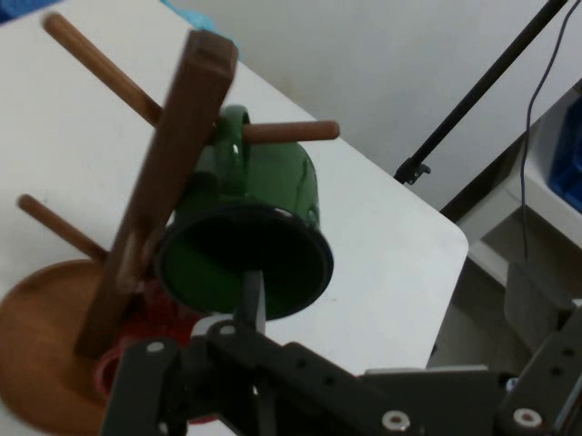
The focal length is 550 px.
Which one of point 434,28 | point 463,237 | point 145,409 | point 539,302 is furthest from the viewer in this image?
point 434,28

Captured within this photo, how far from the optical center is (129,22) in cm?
68.8

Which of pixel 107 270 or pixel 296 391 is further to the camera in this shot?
pixel 107 270

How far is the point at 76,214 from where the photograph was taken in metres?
0.510

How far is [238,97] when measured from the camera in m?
0.694

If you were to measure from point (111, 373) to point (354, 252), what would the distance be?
0.326m

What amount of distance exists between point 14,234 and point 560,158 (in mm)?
990

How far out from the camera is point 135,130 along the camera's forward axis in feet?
1.950

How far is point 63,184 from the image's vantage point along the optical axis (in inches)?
20.52

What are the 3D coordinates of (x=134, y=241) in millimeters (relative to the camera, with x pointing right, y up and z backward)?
(-88, -13, -308)

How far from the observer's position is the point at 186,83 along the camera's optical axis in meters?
0.235

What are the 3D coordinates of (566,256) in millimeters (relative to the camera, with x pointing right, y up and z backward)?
(676, -97, -1368)

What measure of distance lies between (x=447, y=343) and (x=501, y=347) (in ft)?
0.558

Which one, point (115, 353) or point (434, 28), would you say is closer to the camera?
point (115, 353)

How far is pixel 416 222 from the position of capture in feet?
2.317

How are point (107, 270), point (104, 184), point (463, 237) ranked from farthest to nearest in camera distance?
1. point (463, 237)
2. point (104, 184)
3. point (107, 270)

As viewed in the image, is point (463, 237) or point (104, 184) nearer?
point (104, 184)

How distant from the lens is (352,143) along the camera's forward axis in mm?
1214

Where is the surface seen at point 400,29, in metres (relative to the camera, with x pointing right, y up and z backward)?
(0.199, 0.344, -1.011)

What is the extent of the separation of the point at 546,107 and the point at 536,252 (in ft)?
1.499

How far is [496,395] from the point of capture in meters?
0.108

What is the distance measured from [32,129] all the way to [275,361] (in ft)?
1.655

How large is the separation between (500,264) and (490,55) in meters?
0.484
